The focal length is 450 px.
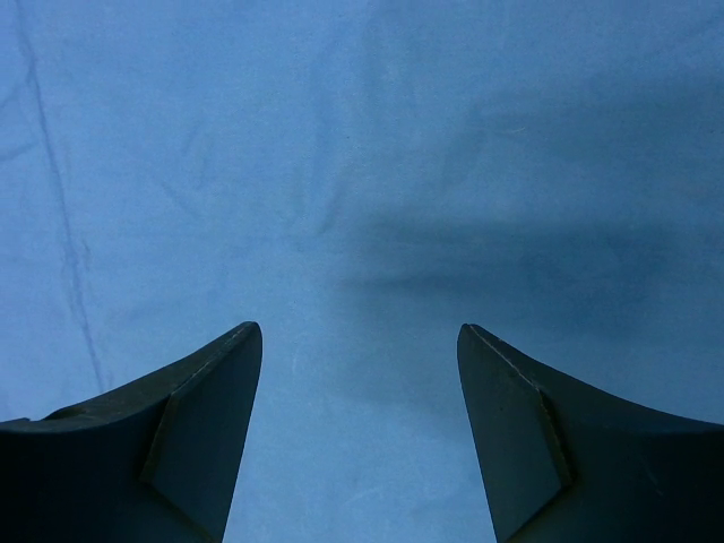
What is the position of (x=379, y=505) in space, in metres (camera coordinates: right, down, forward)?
(0.010, 0.120, 0.226)

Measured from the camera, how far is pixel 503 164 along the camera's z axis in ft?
0.537

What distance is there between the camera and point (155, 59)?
192 mm

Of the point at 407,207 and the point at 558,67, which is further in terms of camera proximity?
the point at 407,207

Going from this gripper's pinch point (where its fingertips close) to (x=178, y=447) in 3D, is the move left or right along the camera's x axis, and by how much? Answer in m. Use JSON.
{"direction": "left", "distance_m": 0.032}

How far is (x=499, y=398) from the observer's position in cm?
10.3

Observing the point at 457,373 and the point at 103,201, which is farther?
the point at 103,201

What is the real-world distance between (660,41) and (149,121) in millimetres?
201

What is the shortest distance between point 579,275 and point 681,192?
0.042m

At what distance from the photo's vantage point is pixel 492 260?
17.5cm

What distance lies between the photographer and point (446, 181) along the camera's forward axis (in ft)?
0.562

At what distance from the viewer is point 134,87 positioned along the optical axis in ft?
0.654

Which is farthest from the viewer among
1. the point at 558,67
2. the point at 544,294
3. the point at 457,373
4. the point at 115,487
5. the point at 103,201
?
the point at 103,201

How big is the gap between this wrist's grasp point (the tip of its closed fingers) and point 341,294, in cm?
5.0

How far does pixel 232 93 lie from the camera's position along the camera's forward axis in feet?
0.612

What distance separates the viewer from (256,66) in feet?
0.592

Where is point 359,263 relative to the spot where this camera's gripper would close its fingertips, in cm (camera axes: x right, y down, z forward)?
(0.3, -2.2, 4.2)

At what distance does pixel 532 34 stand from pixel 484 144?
0.038m

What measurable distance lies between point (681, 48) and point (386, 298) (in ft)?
0.436

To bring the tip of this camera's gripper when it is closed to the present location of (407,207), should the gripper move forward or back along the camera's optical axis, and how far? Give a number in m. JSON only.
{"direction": "forward", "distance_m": 0.029}

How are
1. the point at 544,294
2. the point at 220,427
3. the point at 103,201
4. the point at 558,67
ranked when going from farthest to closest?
the point at 103,201, the point at 544,294, the point at 558,67, the point at 220,427

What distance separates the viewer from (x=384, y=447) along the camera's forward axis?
215mm

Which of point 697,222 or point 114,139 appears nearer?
point 697,222

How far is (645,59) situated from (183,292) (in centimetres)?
21.4

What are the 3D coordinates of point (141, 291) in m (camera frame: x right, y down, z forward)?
(-0.114, 0.011, 0.231)

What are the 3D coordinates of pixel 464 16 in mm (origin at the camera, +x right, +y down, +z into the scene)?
(36, -88, 154)

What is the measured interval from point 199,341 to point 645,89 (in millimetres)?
218
